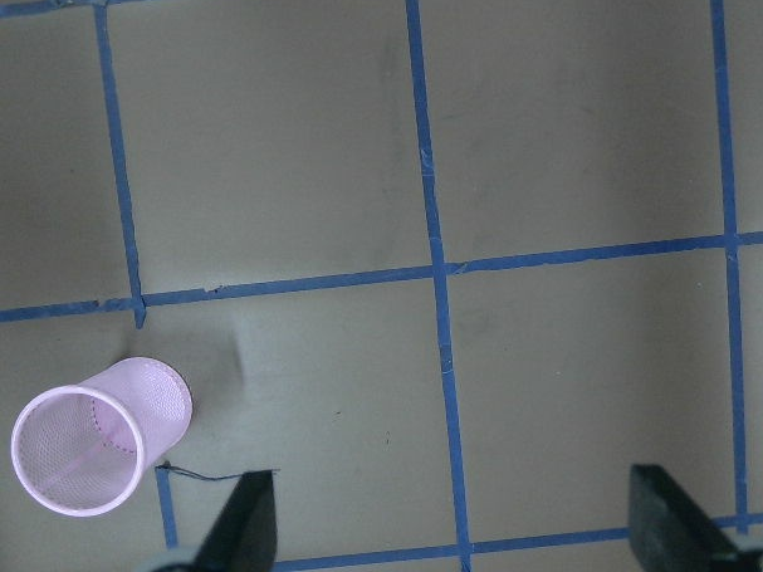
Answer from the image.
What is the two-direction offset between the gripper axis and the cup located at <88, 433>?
26 cm to the left / 10 cm down
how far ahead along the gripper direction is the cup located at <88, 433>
29 cm
